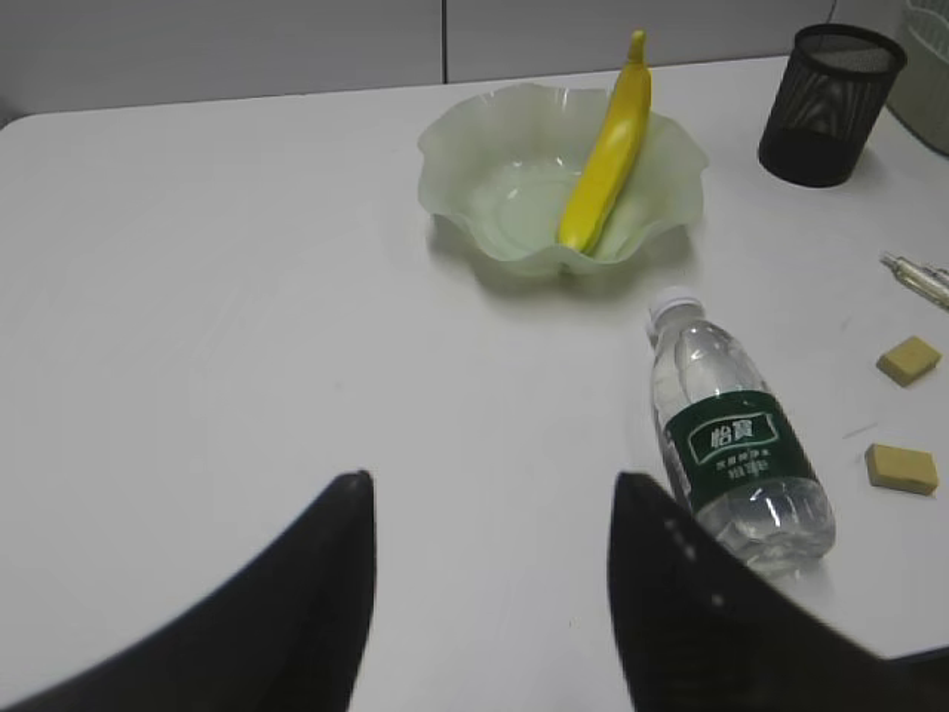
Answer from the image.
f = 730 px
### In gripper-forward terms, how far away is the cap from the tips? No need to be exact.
Close to 0.33 m.

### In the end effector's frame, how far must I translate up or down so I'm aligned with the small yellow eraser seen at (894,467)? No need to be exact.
It's 0.14 m down.

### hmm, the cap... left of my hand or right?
Right, no doubt.

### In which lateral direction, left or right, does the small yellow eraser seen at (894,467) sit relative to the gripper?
Right, as far as I can tell.

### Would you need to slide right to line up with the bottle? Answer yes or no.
yes

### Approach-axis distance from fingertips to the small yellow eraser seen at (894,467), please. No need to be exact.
Close to 0.25 m.

